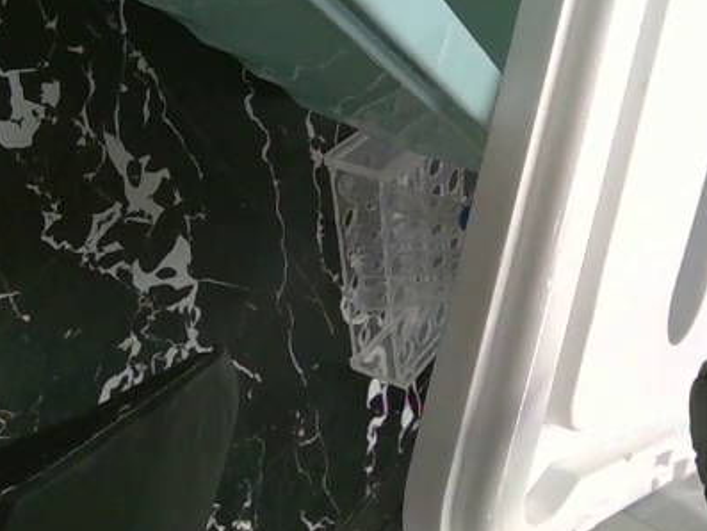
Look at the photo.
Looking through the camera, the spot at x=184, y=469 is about 11.7 cm away.
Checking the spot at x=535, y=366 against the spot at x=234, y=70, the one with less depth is the spot at x=535, y=366.
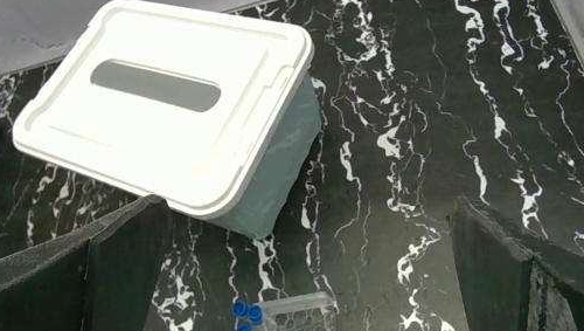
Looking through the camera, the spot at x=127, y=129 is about 50.7 cm away.
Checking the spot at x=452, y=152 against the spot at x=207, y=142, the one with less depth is the spot at x=207, y=142.
